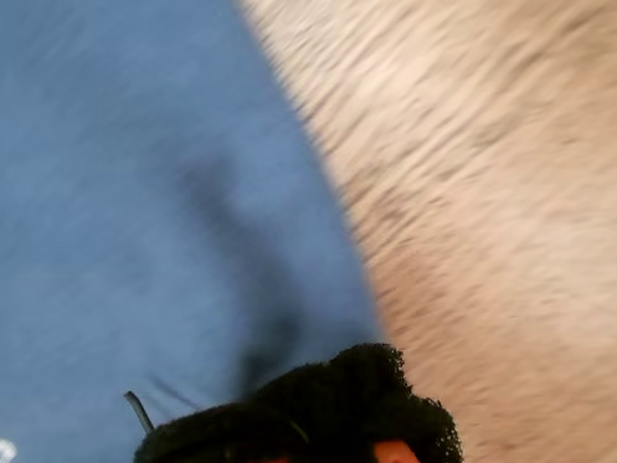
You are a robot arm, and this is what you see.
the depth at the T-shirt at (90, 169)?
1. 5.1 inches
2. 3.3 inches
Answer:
1. 5.1 inches
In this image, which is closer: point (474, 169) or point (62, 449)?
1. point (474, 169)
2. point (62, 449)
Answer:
1. point (474, 169)
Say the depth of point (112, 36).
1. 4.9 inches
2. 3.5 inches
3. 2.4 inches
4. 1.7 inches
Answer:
1. 4.9 inches
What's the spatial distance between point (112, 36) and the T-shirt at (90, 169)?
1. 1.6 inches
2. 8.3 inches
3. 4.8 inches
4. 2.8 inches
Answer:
1. 1.6 inches
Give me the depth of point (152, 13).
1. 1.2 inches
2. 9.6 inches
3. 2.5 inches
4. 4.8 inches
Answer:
4. 4.8 inches
